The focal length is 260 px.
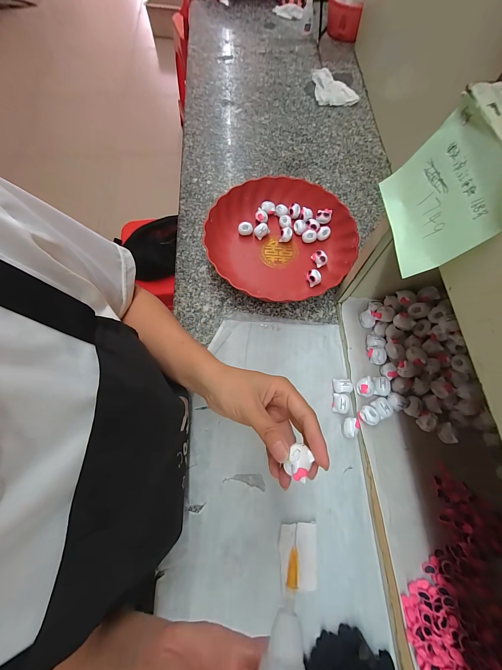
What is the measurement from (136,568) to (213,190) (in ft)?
1.889

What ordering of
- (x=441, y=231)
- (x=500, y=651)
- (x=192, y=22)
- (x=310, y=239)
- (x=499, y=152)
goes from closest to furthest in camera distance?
1. (x=499, y=152)
2. (x=441, y=231)
3. (x=500, y=651)
4. (x=310, y=239)
5. (x=192, y=22)

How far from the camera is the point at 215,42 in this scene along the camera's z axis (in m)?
0.745

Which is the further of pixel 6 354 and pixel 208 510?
pixel 208 510

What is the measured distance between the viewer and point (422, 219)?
19.0 centimetres

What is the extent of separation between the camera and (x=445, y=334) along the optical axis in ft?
1.060

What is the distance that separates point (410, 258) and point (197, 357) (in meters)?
0.207

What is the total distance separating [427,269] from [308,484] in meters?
0.279

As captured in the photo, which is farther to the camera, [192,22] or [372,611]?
[192,22]

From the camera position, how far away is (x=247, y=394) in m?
0.228

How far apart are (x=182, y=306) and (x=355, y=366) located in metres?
0.282

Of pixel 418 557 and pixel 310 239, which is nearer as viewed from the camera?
pixel 418 557

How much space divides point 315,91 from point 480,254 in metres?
0.715

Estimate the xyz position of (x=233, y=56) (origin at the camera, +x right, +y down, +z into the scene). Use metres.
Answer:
(-0.050, -0.782, 0.724)

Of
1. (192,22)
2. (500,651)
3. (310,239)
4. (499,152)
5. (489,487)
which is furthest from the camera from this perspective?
(192,22)

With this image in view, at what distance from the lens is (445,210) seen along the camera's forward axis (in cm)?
17.6

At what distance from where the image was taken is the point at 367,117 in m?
0.611

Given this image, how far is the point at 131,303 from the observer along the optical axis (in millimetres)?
326

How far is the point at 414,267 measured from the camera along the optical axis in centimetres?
18.5

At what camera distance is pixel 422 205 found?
192mm

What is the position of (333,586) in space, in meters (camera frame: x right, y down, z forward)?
(0.092, 0.281, 0.288)

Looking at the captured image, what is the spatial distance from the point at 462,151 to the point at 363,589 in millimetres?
419

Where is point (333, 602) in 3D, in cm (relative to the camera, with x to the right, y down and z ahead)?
(9.0, 29.3, 28.4)
